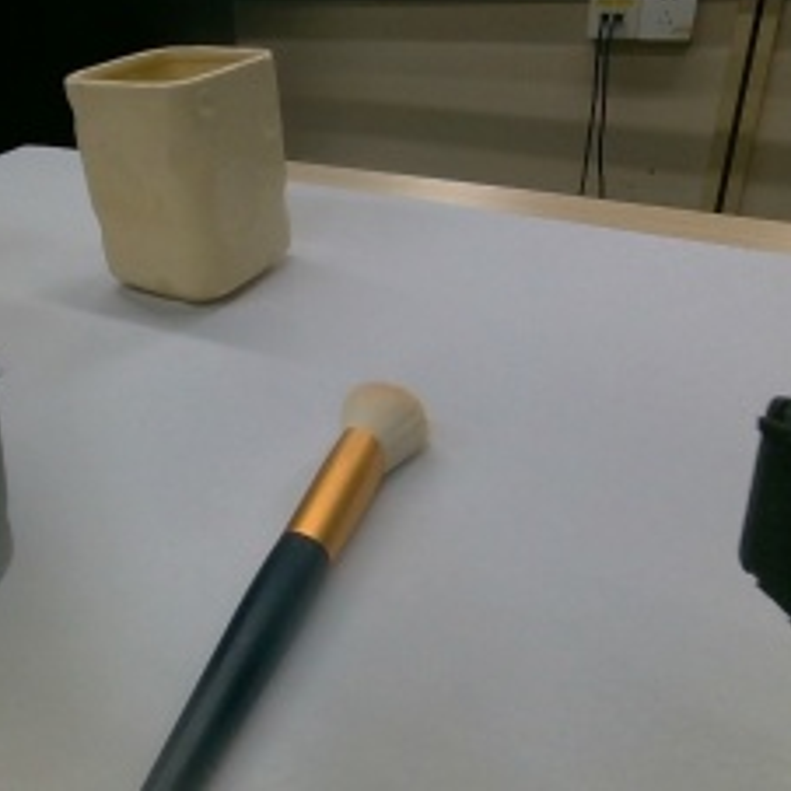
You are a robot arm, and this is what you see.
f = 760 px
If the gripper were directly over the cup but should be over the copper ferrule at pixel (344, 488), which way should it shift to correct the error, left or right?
Right

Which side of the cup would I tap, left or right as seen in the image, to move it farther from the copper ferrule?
Right

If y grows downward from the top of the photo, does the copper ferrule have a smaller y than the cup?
No

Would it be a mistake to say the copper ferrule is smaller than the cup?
No

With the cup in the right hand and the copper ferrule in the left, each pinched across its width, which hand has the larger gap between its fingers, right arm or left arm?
Right arm

